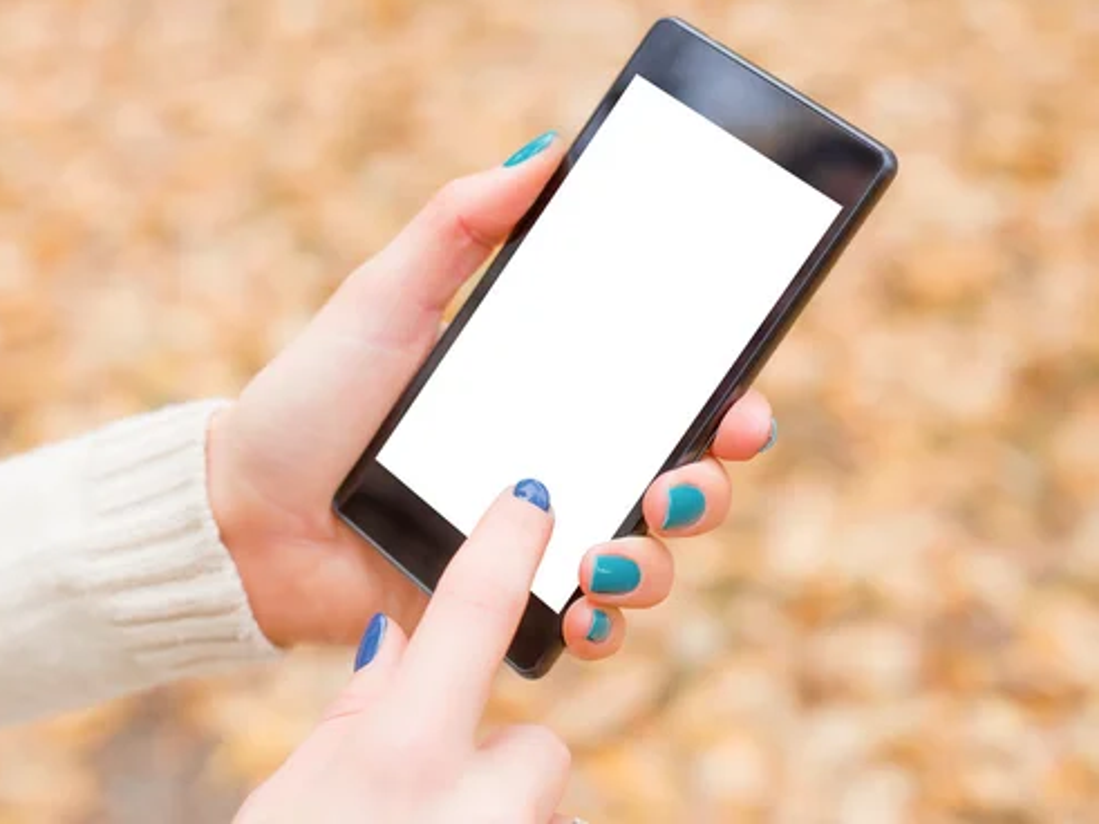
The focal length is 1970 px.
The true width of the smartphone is 2.5 in.
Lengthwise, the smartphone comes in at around 5.7 in.
